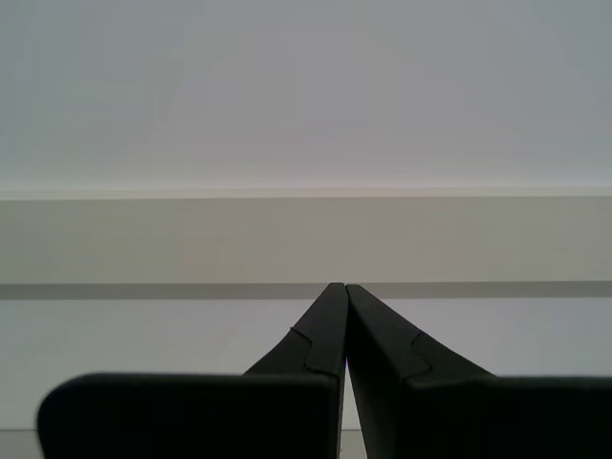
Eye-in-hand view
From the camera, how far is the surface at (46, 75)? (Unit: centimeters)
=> approximately 36.6 centimeters
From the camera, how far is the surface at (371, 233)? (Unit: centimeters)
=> approximately 38.6 centimeters
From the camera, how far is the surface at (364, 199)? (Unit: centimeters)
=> approximately 37.4 centimeters
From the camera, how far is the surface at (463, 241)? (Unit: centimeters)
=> approximately 38.2 centimeters
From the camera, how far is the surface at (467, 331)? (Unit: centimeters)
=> approximately 41.1 centimeters
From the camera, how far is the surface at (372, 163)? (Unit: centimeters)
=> approximately 37.5 centimeters
